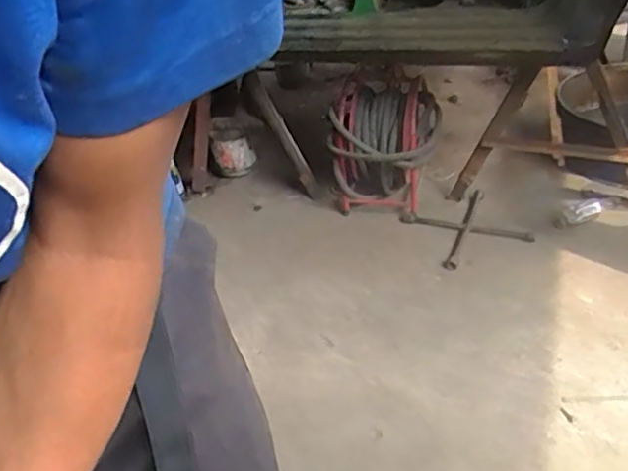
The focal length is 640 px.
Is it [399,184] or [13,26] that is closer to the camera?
[13,26]

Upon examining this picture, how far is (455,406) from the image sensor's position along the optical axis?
1.278 metres

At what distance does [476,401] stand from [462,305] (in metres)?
0.278

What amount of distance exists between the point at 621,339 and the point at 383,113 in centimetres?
82.7

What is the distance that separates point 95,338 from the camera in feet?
1.107

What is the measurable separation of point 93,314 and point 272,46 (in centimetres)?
16.4

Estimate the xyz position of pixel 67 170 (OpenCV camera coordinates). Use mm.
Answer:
(-113, -30, 296)

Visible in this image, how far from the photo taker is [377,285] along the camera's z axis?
1.587m

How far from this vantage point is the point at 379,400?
130.2 centimetres

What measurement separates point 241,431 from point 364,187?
1359 mm

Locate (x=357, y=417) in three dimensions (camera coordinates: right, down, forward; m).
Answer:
(0.087, 0.362, 1.278)

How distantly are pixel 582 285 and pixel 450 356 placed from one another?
1.251 feet

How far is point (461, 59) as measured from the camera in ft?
4.749

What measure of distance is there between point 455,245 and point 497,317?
10.06 inches

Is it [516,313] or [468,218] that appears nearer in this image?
[516,313]

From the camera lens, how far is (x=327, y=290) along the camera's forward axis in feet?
5.281

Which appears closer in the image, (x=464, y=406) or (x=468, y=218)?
(x=464, y=406)

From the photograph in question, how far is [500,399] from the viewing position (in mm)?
1275

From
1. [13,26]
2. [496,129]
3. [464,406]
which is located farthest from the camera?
[496,129]

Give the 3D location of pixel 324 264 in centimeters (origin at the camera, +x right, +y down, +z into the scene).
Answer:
(3.0, 7.6, 169.5)

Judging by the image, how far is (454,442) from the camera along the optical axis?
3.930 ft

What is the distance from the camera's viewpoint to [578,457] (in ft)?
3.813

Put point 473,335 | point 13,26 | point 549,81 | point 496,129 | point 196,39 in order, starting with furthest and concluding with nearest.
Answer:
point 549,81, point 496,129, point 473,335, point 196,39, point 13,26
